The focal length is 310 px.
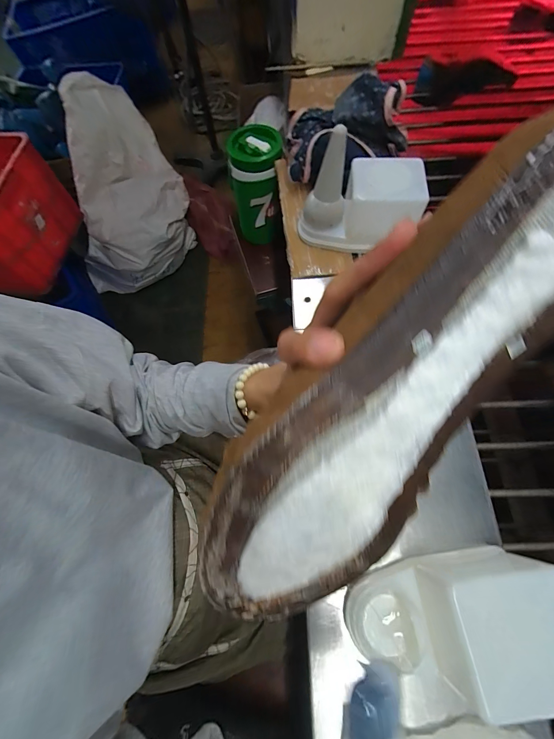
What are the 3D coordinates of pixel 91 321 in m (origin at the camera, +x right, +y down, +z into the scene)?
(-0.178, -0.046, 0.297)

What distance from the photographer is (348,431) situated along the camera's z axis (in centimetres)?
12.8

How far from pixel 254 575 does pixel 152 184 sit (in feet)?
4.78

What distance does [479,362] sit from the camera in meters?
0.12

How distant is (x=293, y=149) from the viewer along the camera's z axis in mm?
582

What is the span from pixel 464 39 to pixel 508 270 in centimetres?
133.5

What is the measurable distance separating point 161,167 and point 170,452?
1.28m

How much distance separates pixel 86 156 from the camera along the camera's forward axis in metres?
1.11

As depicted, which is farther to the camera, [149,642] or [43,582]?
[149,642]

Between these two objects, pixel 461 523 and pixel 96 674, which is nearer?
pixel 96 674

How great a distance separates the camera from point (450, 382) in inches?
4.89

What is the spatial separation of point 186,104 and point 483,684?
2.70 meters

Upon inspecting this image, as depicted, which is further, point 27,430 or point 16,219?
point 16,219

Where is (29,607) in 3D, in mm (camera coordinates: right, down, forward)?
(-163, 157, 205)

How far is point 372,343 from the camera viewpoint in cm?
12.0

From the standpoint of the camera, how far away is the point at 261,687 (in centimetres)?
50.0

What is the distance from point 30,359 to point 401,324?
0.24 metres

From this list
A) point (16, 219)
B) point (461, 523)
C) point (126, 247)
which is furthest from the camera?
point (126, 247)

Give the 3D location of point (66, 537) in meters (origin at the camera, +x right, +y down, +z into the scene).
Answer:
(-0.155, 0.124, 0.228)

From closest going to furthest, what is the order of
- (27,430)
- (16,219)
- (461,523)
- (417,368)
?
(417,368)
(27,430)
(461,523)
(16,219)

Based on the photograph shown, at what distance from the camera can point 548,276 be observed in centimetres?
11.3

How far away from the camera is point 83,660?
22.9 cm

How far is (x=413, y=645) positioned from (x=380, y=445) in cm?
31.9
